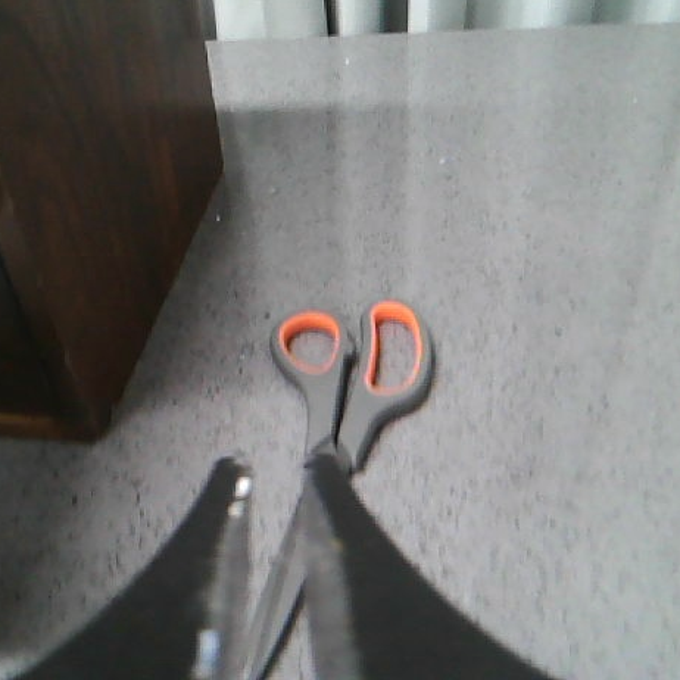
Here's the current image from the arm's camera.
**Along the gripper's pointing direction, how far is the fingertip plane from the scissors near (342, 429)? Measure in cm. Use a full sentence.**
The scissors near (342, 429) lies ahead of the gripper tips, along the gripper axis, by 17.9 centimetres.

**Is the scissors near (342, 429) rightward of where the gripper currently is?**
yep

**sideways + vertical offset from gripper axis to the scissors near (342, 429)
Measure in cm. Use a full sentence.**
To center the scissors near (342, 429) on the tool axis, the gripper moves 3.0 centimetres right and 8.8 centimetres down.

